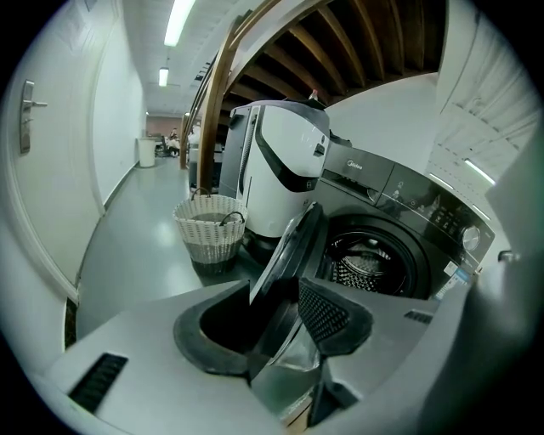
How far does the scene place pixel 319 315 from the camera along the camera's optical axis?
0.07m

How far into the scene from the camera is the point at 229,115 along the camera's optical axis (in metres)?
1.35

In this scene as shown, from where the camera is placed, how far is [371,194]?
30.1 centimetres

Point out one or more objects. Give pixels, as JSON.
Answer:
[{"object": "washer", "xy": [400, 213]}]

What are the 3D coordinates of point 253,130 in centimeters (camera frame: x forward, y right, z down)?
(66.2, -11.0, -50.6)

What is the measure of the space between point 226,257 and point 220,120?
1656 millimetres

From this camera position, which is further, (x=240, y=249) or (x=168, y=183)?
(x=168, y=183)

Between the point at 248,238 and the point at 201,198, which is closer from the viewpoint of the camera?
the point at 201,198

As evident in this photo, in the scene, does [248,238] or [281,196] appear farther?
[248,238]

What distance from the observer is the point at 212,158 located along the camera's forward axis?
130.1 cm

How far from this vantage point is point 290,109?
1.768ft

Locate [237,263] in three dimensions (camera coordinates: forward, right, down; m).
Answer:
(0.904, -0.259, 0.348)

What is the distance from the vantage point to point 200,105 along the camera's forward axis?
143.1cm

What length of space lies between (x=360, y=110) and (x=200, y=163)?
2058 mm

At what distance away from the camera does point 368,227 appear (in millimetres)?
328

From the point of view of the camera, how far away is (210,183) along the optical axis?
143.7cm

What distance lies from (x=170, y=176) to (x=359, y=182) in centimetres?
299.8

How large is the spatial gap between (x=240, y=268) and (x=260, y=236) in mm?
279
